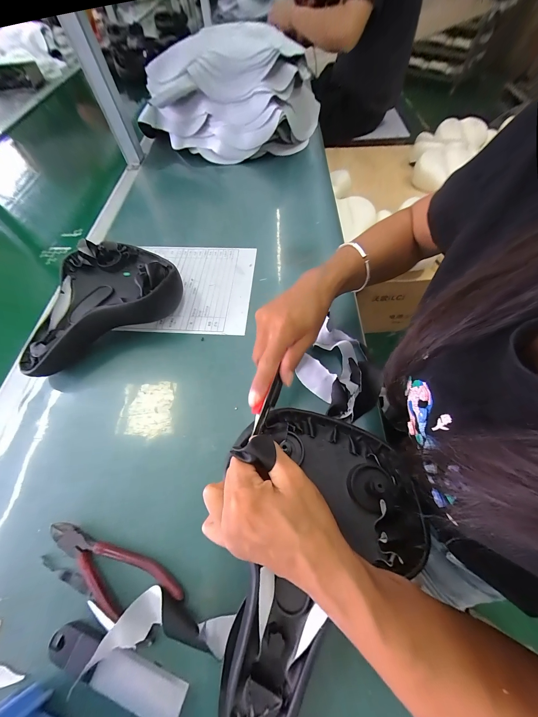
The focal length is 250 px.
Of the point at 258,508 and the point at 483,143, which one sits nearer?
the point at 258,508

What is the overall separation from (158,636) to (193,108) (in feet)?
3.139

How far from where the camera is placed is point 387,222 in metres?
0.340

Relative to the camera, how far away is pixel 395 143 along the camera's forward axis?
1.130m

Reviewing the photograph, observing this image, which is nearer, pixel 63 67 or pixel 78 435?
pixel 78 435

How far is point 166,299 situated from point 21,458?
0.274 metres

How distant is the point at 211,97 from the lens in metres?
0.596

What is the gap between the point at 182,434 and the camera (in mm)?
334

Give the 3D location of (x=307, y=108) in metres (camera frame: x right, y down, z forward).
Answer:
(0.121, -0.781, 0.781)

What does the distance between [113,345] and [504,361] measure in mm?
462

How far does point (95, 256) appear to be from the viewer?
41.0 centimetres

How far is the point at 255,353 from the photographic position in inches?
10.70

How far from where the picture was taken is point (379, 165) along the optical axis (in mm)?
1096

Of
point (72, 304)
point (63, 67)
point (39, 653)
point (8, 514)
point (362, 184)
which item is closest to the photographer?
point (39, 653)

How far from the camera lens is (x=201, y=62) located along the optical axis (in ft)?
1.802

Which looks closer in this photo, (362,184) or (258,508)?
(258,508)

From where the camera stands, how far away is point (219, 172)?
0.695 meters

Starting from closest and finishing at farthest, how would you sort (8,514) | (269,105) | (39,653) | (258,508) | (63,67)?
(258,508) → (39,653) → (8,514) → (269,105) → (63,67)

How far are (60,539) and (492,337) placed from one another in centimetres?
43.0

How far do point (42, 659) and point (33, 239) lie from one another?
1233mm

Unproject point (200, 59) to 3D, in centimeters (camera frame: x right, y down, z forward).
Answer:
(-14.7, -64.4, 53.9)

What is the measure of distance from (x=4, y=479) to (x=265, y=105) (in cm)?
84.9

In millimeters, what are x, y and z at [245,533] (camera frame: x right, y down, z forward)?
(-16, 119, 170)
